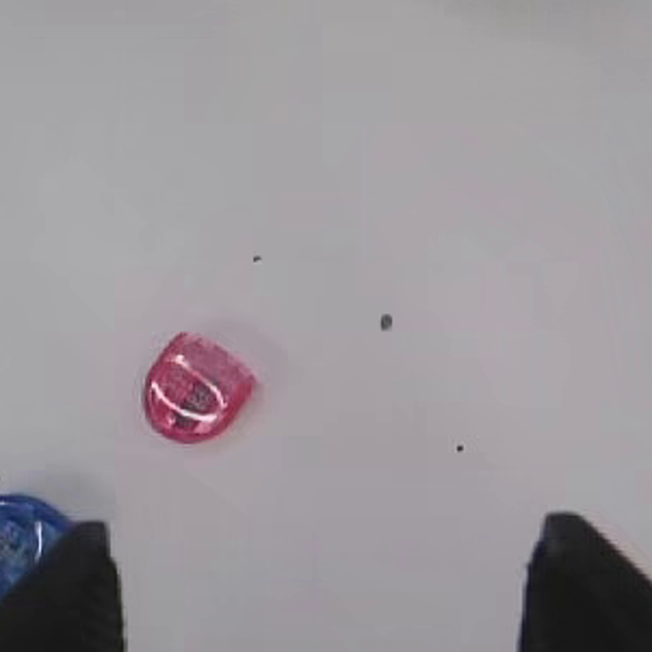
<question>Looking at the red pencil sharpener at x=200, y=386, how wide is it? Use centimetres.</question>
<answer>Maybe 3.6 centimetres.</answer>
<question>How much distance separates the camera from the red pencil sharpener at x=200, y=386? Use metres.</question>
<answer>I'd say 0.405 metres.</answer>
